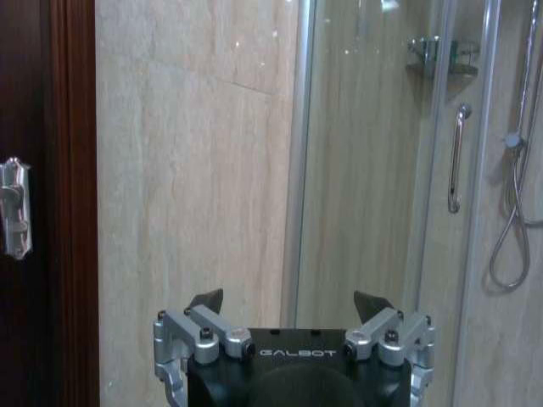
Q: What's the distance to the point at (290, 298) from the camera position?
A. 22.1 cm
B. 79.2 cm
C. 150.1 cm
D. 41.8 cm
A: B
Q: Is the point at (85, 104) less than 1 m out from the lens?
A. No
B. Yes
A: B
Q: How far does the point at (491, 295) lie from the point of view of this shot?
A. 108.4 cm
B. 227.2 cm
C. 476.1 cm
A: A
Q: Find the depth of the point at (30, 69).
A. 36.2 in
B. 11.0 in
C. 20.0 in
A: C
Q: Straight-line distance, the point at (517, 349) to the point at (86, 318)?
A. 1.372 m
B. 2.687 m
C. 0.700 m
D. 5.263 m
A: A
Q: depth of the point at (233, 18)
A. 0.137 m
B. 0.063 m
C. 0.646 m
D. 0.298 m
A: C
